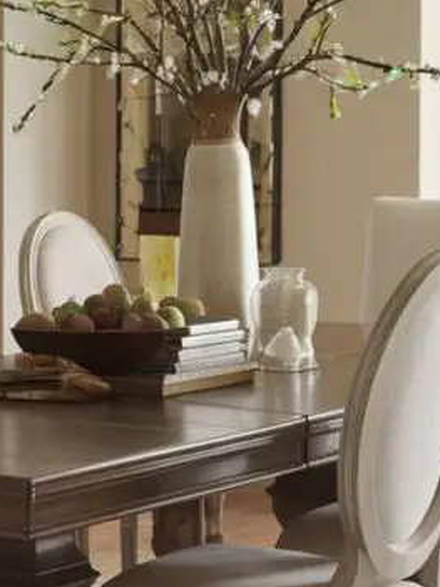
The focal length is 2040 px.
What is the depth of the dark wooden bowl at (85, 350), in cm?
384.4
